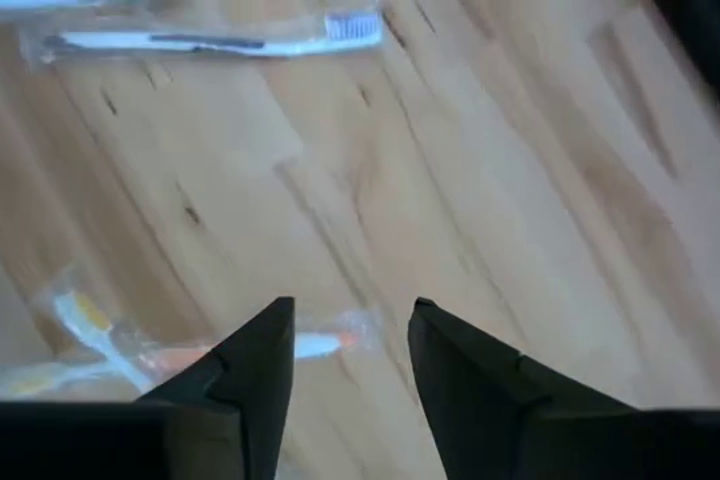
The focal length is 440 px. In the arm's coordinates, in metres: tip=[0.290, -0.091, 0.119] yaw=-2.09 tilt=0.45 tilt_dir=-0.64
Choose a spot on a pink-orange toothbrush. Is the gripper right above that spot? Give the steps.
Pink-orange toothbrush: pixel (315, 346)
Where the gripper would land: (319, 295)
Offset right in the picture ≈ -0.002 m
Offset up in the picture ≈ -0.028 m
Picture right, in the arm's axes = (cos(yaw), sin(yaw)) = (cos(-2.09), sin(-2.09)) = (-0.496, -0.868)
Picture up, in the arm's axes = (-sin(yaw), cos(yaw)) = (0.868, -0.496)
Move = offset right * picture right + offset up * picture up = -0.002 * (-0.496, -0.868) + (-0.028) * (0.868, -0.496) = (-0.023, 0.016) m
Target = tip + move = (0.290, -0.091) + (-0.023, 0.016) = (0.267, -0.075) m
Distance to move = sqrt((-0.023)^2 + 0.016^2) = 0.028 m
Lined up (within 0.02 m)? 0.028 >= 0.02, so no
